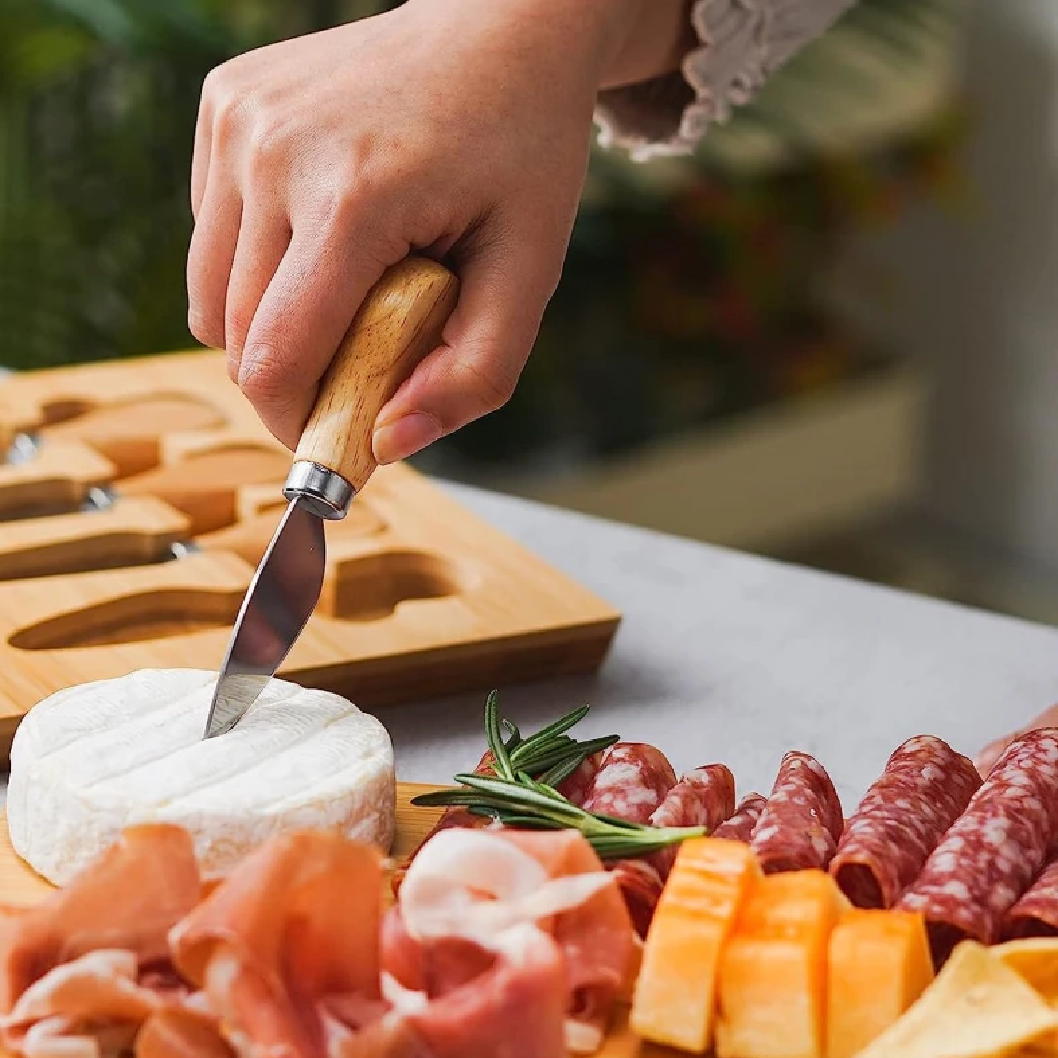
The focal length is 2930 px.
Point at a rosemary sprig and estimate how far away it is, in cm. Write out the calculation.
Location: (542, 792)
Endpoints: (457, 776), (699, 836)
Size in the image = √((699 − 457)² + (836 − 776)²) = 249 px
Actual size ≈ 5.6 cm
Depth = focal length × actual size / size in the image = 2930 × 5.6 / 249 = 65.9 cm
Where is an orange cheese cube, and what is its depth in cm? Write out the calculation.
Location: (690, 943)
Endpoints: (659, 1042), (719, 838)
Size in the image = √((719 − 659)² + (1042 − 838)²) = 213 px
Actual size ≈ 4.3 cm
Depth = focal length × actual size / size in the image = 2930 × 4.3 / 213 = 59.2 cm
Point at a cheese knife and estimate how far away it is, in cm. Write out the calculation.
Location: (327, 475)
Endpoints: (215, 734), (422, 256)
Size in the image = √((422 − 215)² + (734 − 256)²) = 521 px
Actual size ≈ 12.2 cm
Depth = focal length × actual size / size in the image = 2930 × 12.2 / 521 = 68.6 cm
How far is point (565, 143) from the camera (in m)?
0.737
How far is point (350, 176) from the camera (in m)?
0.690
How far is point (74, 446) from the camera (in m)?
0.907
